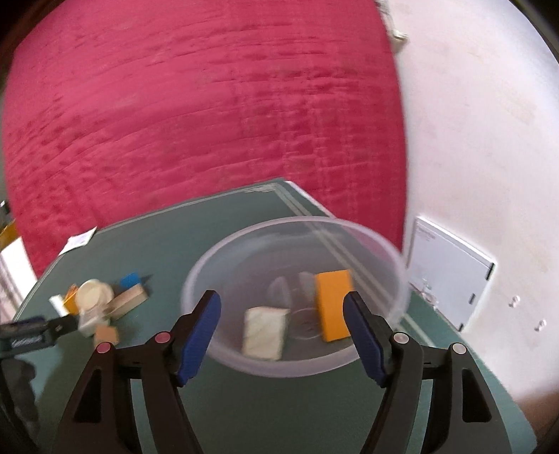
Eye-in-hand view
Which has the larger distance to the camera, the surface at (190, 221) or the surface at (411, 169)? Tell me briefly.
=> I'd go with the surface at (411, 169).
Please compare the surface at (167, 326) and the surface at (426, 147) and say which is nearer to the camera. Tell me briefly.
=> The surface at (167, 326) is closer.
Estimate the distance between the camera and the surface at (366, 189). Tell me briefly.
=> The depth is 71.8 cm.
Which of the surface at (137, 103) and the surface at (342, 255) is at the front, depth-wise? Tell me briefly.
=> the surface at (342, 255)
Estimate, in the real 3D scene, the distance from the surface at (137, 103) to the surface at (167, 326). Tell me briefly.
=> Roughly 61.0 cm.
